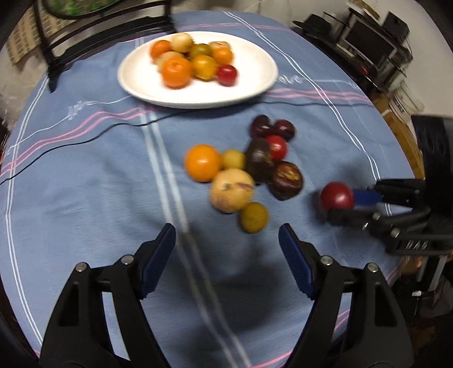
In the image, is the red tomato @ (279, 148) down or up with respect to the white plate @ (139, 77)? down
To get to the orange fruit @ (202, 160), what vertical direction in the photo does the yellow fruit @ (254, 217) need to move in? up
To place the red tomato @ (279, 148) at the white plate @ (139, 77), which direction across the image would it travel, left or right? left
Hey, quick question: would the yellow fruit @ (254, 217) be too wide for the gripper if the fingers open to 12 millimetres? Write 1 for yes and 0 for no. 1
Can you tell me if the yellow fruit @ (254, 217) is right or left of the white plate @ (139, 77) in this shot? right
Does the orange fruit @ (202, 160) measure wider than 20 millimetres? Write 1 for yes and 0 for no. 1
